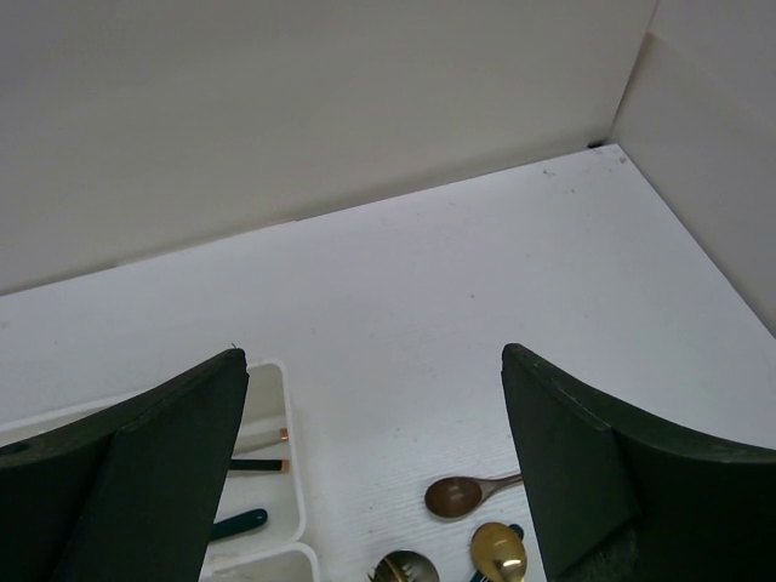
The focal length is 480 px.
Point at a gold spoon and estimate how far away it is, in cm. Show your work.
Pixel: (500, 557)
Endpoints: (471, 552), (525, 552)
Apparent size = 525 − 471 = 54 px
Real size ≈ 4.2 cm
Distance = focal length × real size / apparent size = 480 × 4.2 / 54 = 37.3 cm
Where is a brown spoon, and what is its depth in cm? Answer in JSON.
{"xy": [454, 497], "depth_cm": 39.3}
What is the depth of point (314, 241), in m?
0.580
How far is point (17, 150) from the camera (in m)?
0.434
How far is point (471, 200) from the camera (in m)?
0.595
